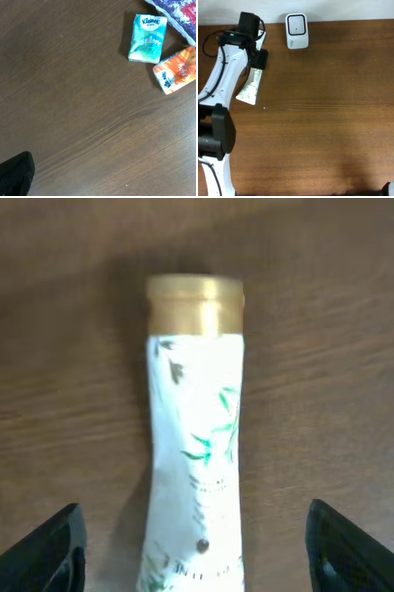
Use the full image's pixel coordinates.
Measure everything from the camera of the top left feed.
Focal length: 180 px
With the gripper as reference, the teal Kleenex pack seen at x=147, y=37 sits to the right.
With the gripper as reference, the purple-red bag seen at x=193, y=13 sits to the right.
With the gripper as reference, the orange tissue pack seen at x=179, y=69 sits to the right.
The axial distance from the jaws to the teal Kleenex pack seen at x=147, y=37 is 22.9 cm.
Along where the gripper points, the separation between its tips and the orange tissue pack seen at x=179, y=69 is 21.5 cm.
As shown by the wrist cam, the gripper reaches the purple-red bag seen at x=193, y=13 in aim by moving up.
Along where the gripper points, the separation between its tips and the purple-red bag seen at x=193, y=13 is 20.8 cm.
